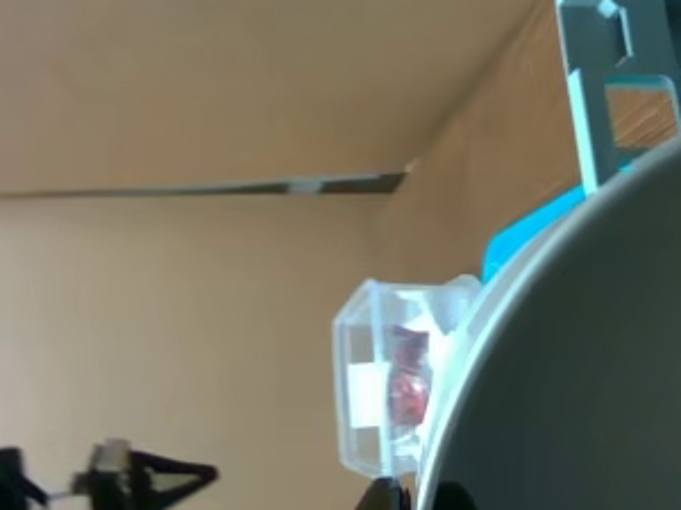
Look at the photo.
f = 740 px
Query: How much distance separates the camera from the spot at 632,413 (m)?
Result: 0.12 m
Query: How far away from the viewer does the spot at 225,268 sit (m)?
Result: 1.25 m
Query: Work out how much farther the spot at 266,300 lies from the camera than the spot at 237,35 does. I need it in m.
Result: 0.69 m
